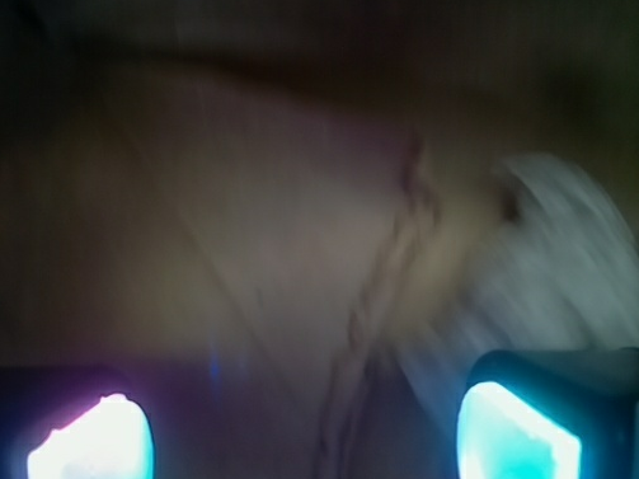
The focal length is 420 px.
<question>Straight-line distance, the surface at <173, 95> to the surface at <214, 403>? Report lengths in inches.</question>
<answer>approx. 2.9 inches</answer>
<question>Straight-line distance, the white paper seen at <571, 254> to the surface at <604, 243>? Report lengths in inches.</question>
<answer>approx. 0.4 inches</answer>
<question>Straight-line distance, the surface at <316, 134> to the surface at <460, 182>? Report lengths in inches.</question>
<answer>approx. 1.4 inches</answer>
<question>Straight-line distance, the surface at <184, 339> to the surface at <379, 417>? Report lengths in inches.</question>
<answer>approx. 2.0 inches</answer>
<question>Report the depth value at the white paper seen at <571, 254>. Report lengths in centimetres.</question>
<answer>approx. 10.4 centimetres</answer>
